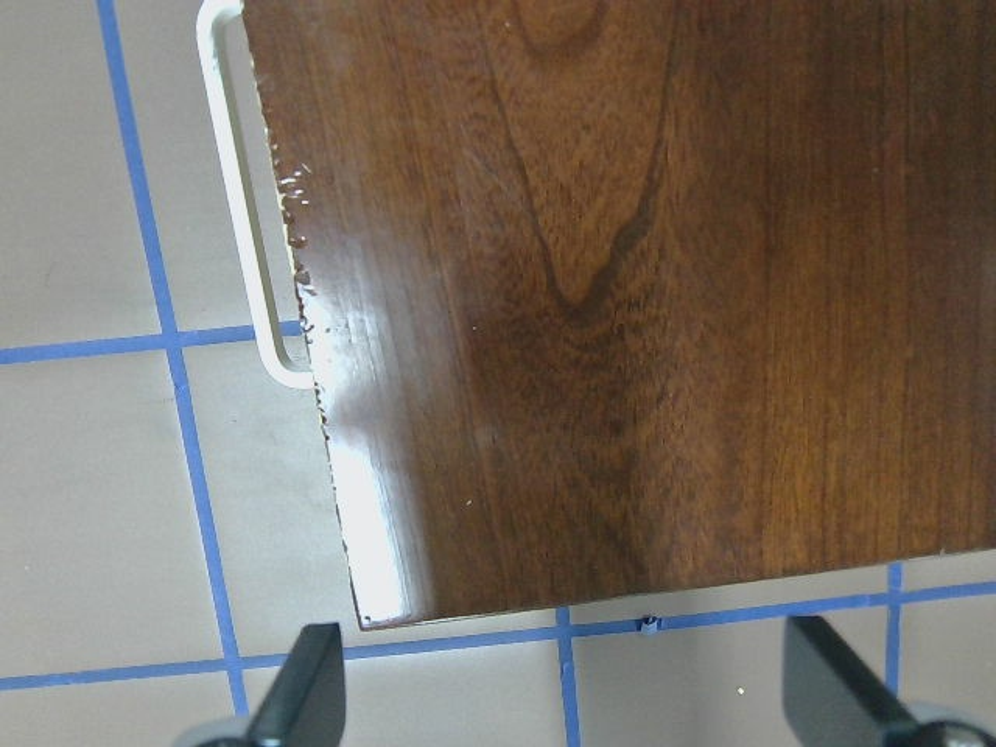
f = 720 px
Does the ray from the fingers go within 50 mm of the handle? (Y/N)
N.

